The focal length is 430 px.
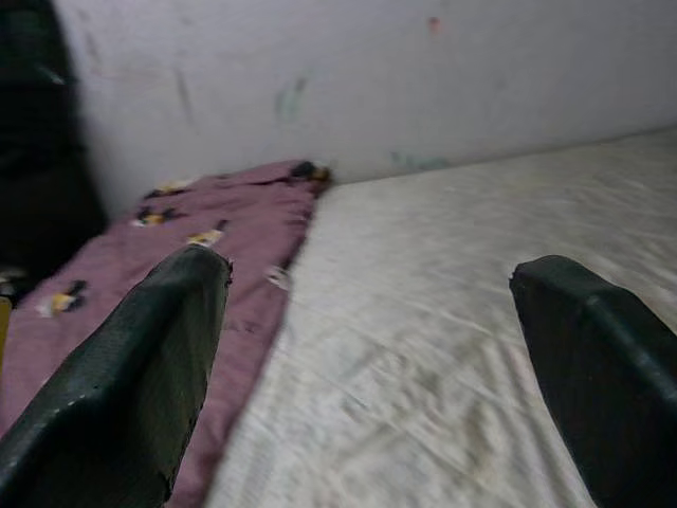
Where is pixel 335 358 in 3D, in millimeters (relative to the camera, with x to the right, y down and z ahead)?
(-7, 151, 589)

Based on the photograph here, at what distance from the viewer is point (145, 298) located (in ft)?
0.230

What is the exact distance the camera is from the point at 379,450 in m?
0.443

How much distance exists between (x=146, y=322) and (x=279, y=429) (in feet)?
1.557

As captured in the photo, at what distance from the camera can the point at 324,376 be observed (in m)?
0.561

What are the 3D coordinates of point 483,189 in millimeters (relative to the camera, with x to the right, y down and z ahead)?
(352, -144, 1052)

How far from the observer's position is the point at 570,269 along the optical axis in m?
0.088

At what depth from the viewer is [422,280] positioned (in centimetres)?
72.6

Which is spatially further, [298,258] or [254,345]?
[298,258]

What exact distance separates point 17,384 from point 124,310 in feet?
2.520

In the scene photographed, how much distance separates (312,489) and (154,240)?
831mm

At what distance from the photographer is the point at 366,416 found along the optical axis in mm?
487

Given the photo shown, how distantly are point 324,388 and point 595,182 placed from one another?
2.614ft

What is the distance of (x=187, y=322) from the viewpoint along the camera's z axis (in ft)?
0.245

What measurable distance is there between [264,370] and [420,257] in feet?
1.190

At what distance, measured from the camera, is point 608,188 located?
36.23 inches

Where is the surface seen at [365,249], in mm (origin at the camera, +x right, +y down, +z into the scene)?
(51, 1, 879)

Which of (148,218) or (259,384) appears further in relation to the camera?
(148,218)

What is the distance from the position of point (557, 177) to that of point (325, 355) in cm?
76.4

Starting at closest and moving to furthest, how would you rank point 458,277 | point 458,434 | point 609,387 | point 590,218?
point 609,387, point 458,434, point 458,277, point 590,218

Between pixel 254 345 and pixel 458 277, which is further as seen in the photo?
pixel 458 277

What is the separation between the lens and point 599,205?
2.821 feet

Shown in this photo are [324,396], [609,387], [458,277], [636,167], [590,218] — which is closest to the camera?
[609,387]
